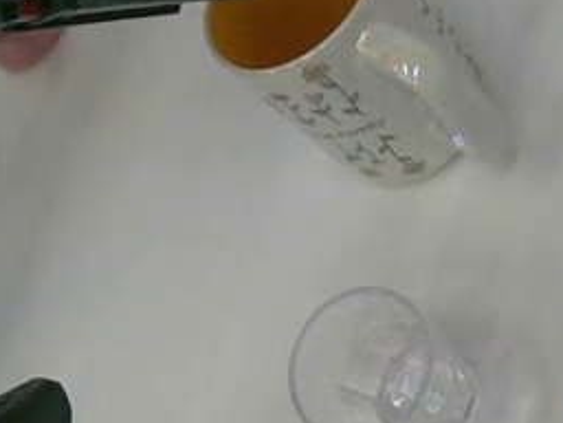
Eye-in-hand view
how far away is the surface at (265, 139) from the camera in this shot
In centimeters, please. 50.4
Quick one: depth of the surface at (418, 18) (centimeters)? 36.1
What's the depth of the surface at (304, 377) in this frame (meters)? 0.348
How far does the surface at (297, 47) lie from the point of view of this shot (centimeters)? 42.0
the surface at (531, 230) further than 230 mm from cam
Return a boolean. True
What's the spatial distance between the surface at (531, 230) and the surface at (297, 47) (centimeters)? 14.0
